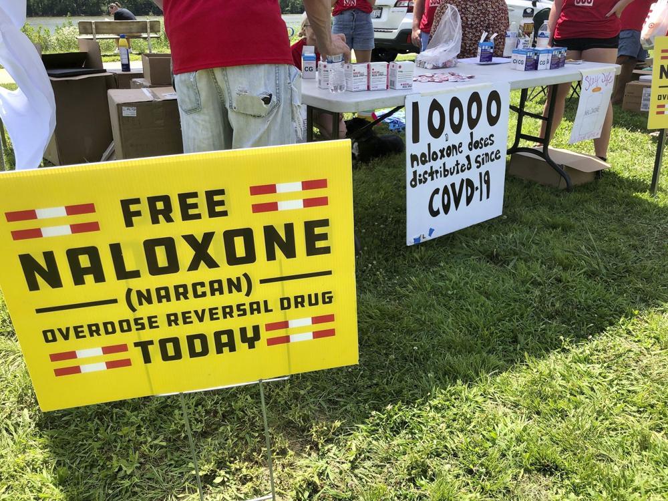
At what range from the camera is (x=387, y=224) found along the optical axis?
346cm

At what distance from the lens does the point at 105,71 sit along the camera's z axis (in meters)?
4.40

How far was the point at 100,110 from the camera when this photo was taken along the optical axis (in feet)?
13.7

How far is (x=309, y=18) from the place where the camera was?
2465mm

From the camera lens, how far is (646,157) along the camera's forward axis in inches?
183

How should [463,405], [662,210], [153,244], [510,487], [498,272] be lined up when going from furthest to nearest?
1. [662,210]
2. [498,272]
3. [463,405]
4. [510,487]
5. [153,244]

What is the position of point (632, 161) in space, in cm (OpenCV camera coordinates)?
(256, -76, 452)

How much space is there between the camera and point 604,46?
4031 mm

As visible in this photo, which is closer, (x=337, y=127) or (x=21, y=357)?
(x=21, y=357)

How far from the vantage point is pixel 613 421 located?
194 cm

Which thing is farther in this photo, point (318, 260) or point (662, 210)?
point (662, 210)

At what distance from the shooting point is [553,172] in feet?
13.2

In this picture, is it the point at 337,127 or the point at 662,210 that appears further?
the point at 662,210

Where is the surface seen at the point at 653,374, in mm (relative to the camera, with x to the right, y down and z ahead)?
(1308, 507, 2164)

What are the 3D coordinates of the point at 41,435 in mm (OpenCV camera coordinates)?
(-1078, 682, 1947)

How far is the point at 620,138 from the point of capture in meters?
5.21

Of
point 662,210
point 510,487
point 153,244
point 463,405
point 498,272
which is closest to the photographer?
point 153,244

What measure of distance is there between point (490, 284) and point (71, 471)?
205cm

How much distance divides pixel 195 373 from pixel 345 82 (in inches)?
76.5

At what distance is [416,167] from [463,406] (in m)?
1.37

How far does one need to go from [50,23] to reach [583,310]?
99.7 feet

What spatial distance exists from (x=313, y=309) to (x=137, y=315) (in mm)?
425

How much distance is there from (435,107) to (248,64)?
124 centimetres
